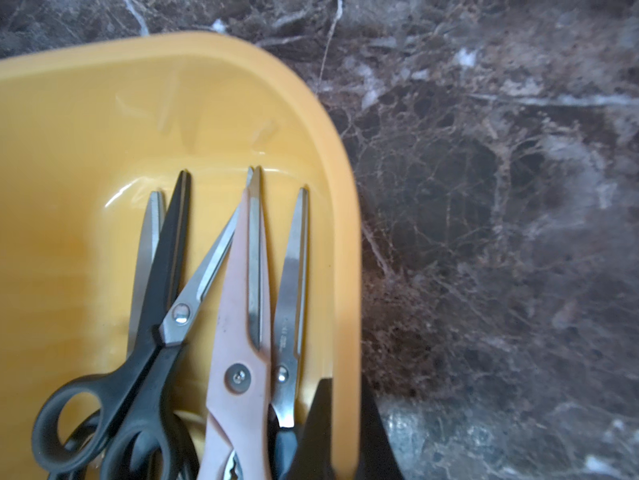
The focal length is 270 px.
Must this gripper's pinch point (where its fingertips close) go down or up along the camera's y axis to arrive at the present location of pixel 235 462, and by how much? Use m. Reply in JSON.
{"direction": "down", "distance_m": 0.030}

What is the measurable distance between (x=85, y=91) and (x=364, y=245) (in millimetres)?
113

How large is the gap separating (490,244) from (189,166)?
14.2cm

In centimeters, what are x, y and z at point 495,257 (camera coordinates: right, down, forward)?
(7.5, 0.7, 11.0)

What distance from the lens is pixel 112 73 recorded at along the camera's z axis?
84 mm

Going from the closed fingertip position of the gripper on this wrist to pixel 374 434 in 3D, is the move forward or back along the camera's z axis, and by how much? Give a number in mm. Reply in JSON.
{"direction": "back", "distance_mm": 26}

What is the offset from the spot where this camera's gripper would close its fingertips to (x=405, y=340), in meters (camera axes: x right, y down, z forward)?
(0.032, -0.009, 0.023)

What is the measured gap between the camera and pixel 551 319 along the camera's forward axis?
104mm

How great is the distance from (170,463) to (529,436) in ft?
0.478

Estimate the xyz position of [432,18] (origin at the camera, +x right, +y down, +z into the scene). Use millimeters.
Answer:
(51, -93, 119)

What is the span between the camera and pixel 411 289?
0.118 meters

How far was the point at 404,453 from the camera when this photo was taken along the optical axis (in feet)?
0.385

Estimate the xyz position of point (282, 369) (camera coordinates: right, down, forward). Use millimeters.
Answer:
(-16, 51, 116)

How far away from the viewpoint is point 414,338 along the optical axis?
4.62 inches

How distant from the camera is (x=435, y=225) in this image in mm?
116

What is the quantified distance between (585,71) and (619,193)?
4.9 cm

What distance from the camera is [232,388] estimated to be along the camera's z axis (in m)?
0.113

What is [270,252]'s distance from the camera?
12.5 centimetres

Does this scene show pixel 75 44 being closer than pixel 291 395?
No

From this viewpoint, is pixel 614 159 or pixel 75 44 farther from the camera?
pixel 75 44

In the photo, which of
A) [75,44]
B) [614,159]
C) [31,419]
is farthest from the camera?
[75,44]

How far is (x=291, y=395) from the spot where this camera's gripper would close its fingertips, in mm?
28

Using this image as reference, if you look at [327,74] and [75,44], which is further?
[75,44]

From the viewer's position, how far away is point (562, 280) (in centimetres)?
10.3

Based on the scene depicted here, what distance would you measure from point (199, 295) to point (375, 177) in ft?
0.307

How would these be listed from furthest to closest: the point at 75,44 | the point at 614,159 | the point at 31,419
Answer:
the point at 75,44 > the point at 31,419 > the point at 614,159

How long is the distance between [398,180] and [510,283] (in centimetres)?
6.3
